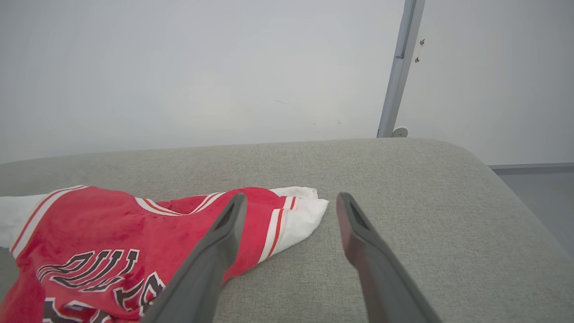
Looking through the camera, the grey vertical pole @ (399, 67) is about 21.0 inches away.
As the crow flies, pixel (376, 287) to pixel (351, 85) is 20.4 inches.
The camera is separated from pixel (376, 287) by 2.6 inches.
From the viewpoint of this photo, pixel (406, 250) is 9.2 inches away.
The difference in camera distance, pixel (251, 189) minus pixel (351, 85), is -9.3 inches.
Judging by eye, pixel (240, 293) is 8.3 inches from the camera.
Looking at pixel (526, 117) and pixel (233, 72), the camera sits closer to pixel (233, 72).
